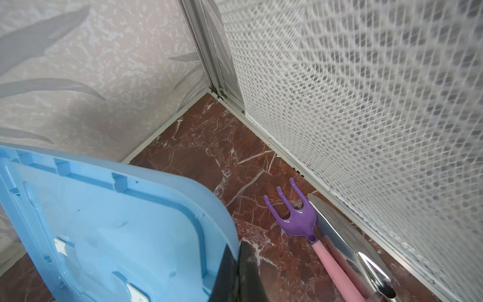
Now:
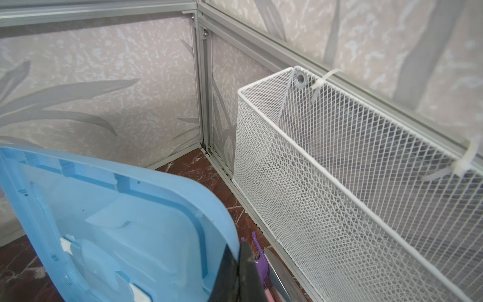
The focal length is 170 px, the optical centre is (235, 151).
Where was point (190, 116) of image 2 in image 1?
[184, 51]
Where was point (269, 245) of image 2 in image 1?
[313, 190]
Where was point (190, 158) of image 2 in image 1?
[201, 107]
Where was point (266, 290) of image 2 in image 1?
[317, 242]
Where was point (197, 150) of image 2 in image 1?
[207, 95]
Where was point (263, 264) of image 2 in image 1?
[309, 212]
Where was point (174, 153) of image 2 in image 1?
[183, 107]
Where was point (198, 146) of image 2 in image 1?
[208, 91]
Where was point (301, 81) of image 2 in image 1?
out of view
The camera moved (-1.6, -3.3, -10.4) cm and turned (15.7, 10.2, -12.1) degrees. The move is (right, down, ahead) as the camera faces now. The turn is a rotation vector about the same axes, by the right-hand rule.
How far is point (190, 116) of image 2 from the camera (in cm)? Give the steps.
Match in image 1: (184, 51)
Lens distortion: small, but non-square pixels can throw off triangulation
Depth ~ 53.6 cm
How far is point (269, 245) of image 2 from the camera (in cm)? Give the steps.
Match in image 1: (313, 190)
Lens distortion: small, but non-square pixels can throw off triangulation
Depth ~ 43.0 cm
